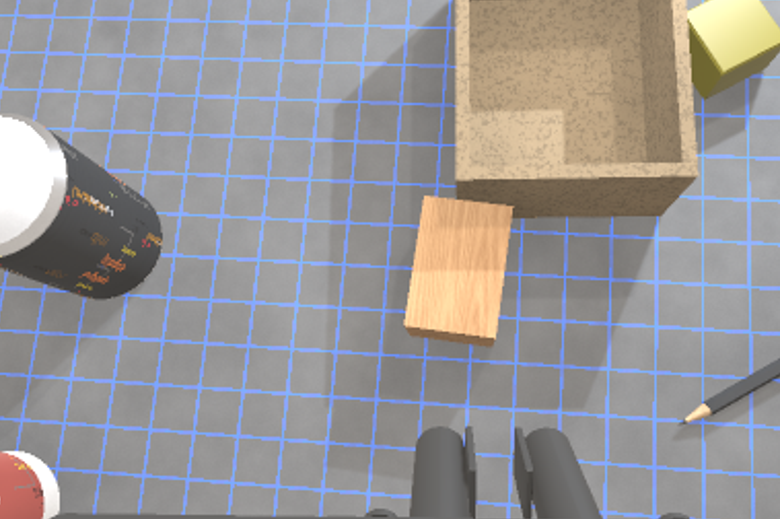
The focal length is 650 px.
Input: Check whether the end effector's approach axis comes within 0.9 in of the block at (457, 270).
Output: Yes.
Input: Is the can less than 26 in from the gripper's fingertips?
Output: Yes.
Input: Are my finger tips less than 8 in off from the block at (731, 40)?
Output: No.
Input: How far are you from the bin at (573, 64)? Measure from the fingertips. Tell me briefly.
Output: 14.0 in away.
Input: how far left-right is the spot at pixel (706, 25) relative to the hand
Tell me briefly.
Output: Probably 5.7 in to the right.
